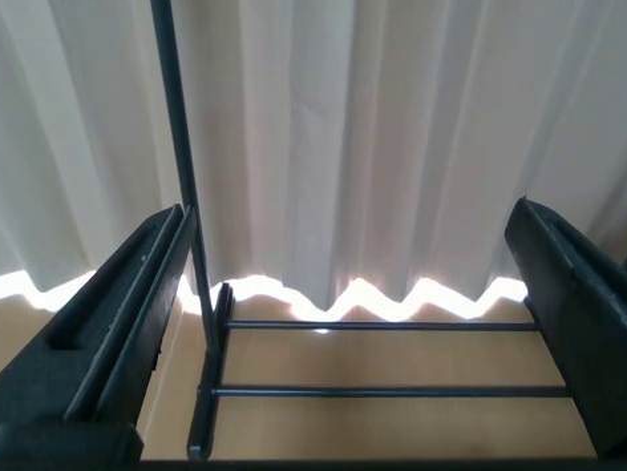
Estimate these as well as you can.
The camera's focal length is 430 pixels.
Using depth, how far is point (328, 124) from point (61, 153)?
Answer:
51.0 cm
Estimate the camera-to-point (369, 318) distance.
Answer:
98.9 cm
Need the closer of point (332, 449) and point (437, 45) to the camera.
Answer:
point (437, 45)
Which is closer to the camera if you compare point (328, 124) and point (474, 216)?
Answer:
point (328, 124)
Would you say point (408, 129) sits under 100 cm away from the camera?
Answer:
yes
